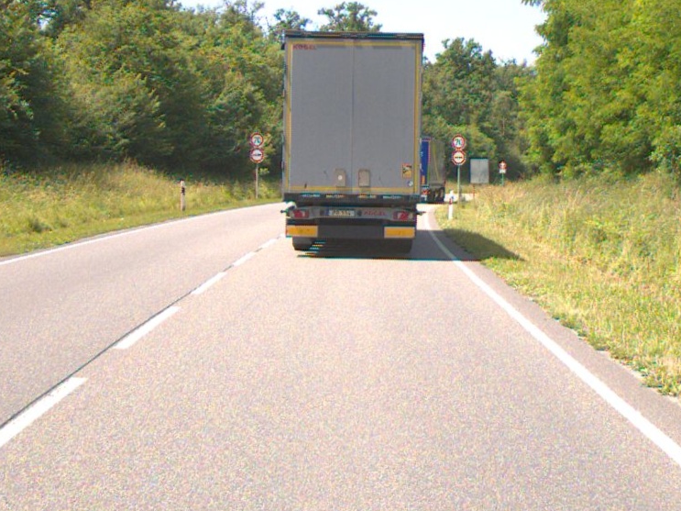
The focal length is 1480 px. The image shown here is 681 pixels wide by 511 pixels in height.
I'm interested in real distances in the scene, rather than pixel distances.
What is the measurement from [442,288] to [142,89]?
187ft

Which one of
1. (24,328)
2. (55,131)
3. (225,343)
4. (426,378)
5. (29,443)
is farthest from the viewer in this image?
(55,131)

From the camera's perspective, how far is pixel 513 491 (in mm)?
7290

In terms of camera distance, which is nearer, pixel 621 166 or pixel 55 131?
pixel 621 166

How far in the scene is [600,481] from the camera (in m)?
7.52

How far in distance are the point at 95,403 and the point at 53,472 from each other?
2.24 meters

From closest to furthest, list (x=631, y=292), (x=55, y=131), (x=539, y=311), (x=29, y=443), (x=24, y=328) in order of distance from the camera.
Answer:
(x=29, y=443) < (x=24, y=328) < (x=539, y=311) < (x=631, y=292) < (x=55, y=131)

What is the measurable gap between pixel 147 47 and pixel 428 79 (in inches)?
2128

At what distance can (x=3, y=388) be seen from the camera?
1053cm

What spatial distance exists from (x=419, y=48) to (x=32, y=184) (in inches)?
914

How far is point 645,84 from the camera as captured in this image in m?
39.6

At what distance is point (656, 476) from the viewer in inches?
302

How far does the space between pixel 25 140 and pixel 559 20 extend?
795 inches

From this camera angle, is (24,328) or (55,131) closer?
(24,328)

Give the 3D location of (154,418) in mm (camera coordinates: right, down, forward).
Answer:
(-1156, 966, 9328)

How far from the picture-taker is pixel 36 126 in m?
54.3

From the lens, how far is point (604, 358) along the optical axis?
41.3 feet

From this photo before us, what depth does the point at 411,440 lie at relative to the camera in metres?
8.51

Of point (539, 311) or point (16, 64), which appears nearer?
point (539, 311)

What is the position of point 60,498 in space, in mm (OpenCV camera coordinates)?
(-1313, 1087, 7078)

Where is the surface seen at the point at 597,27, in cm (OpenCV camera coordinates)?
(785, -664, 4471)

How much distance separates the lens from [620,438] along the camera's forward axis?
8.70 metres

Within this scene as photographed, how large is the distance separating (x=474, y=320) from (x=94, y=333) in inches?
160
